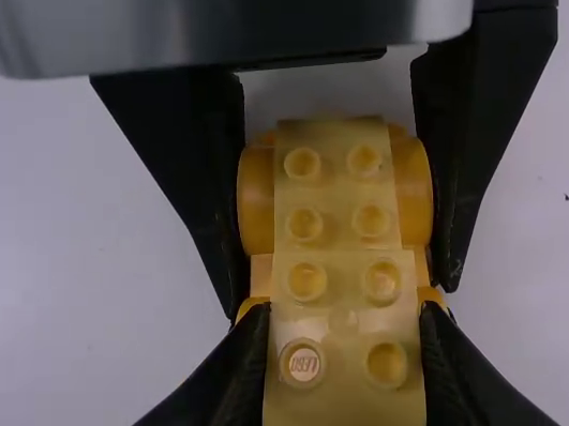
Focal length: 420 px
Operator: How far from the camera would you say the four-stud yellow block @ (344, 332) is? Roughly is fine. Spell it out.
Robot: Nine centimetres
